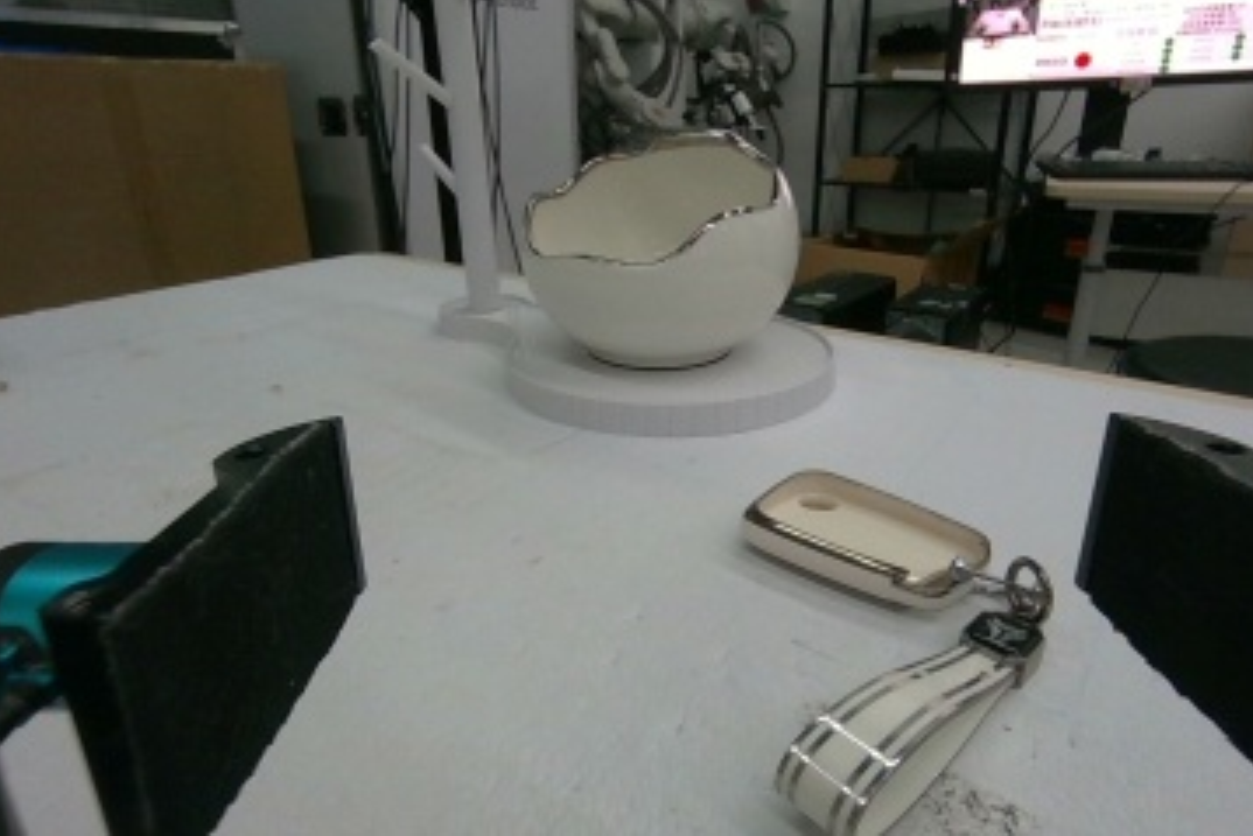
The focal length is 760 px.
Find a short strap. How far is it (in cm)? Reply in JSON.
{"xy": [901, 732], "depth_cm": 15.0}
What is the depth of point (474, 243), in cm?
46.1
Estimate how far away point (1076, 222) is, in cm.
224.0
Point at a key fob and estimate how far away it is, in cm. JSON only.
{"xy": [866, 533], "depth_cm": 23.0}
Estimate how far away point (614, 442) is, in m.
0.32
